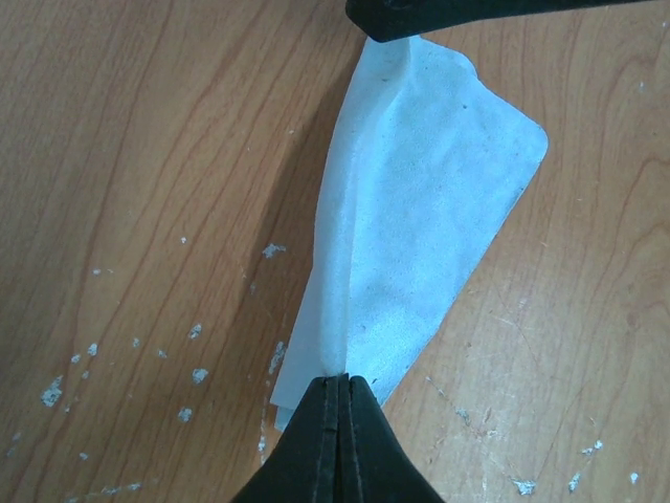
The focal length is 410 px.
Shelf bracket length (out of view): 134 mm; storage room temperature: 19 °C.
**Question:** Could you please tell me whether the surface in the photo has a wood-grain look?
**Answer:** Yes, the surface has a wood-grain look.

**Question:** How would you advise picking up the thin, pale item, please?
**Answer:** Pinch it gently along the fold.

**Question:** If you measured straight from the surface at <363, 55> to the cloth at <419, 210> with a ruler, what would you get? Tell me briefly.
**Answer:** ~0.062 m

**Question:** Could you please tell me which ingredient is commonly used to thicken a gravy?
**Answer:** Flour or cornstarch.

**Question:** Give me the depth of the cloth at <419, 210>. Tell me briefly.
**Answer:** Somewhere near 0.141 m.

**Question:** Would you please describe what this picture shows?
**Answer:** A folded, pale blue-white sheet of thin material lies on a brown wood-grain surface dotted with whitish specks, with dark gripper parts at the top and bottom edges.

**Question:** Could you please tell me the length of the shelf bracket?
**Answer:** The shelf bracket is 134 mm long.

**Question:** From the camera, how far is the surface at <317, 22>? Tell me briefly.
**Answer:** It's roughly 0.152 m from the lens.

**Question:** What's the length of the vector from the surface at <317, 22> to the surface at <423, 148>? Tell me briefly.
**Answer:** About 0.062 m apart.

